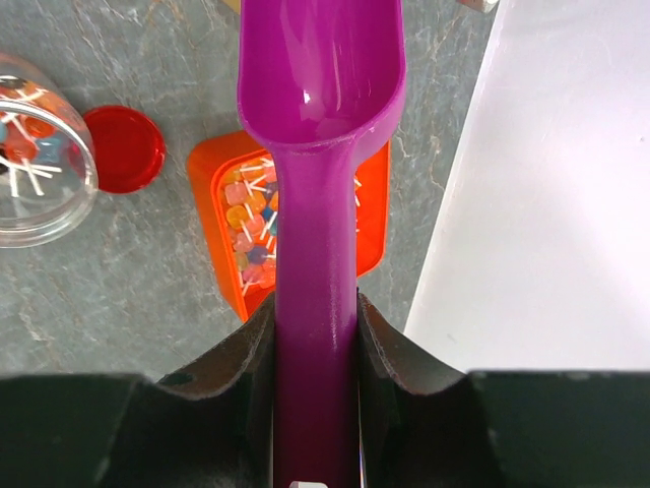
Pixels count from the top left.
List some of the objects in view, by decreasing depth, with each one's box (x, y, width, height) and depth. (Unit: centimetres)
orange plastic container: [188, 131, 202, 190], 31.1 cm
red lid: [83, 106, 83, 88], 30.0 cm
lollipop: [24, 117, 32, 21], 22.6 cm

